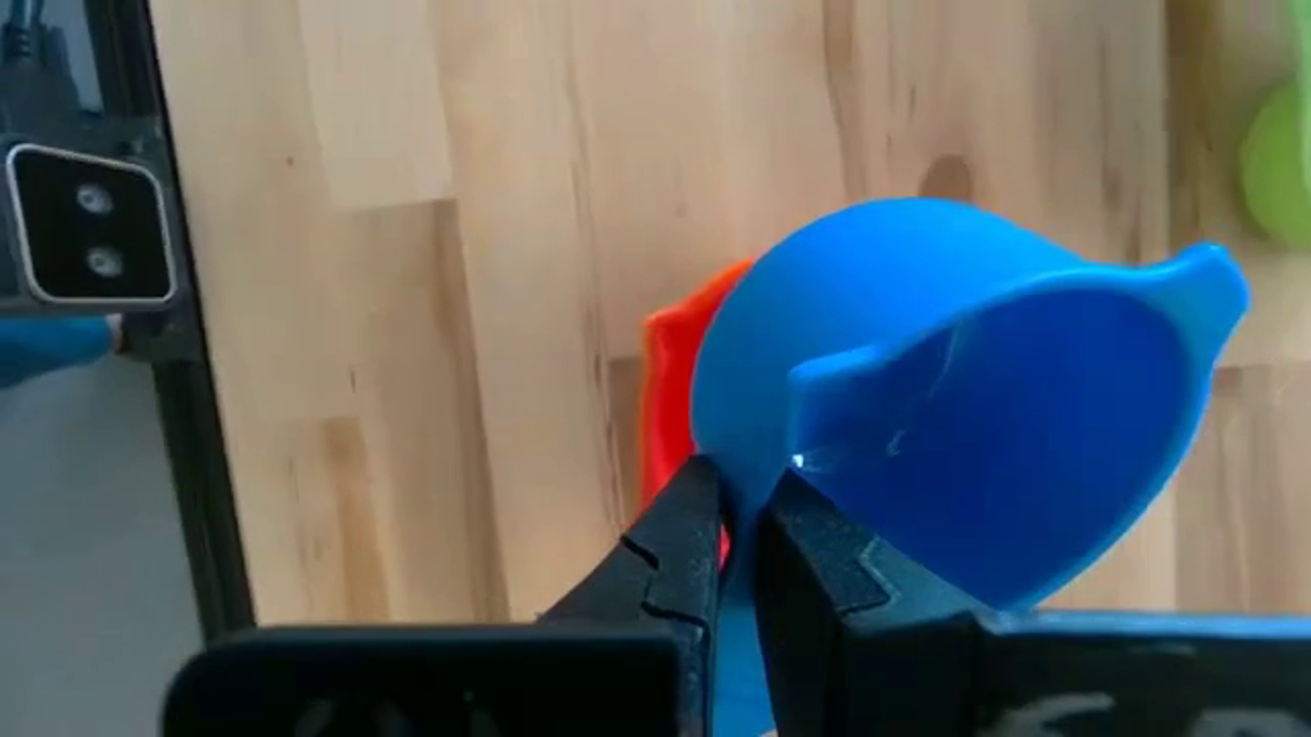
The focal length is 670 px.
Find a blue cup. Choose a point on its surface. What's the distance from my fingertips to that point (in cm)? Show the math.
Where the fingertips would meet: pixel (731, 483), depth ≈ 10.9 cm
Blue cup: pixel (949, 367), depth ≈ 14.1 cm
Ahead = object depth - fingertip depth = 14.1 - 10.9 = 3.2 cm
Right of the fingertips ≈ 4.9 cm
Down from the fingertips ≈ -1.9 cm
Straight-line distance = √(ahead² + right² + down²) = √(3.2² + 4.9² + (-1.9)²) = 6.2 cm
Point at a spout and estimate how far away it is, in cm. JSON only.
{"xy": [1199, 295], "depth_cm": 8.9}
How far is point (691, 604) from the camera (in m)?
0.061
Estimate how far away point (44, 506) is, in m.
0.240
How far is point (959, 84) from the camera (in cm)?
20.2
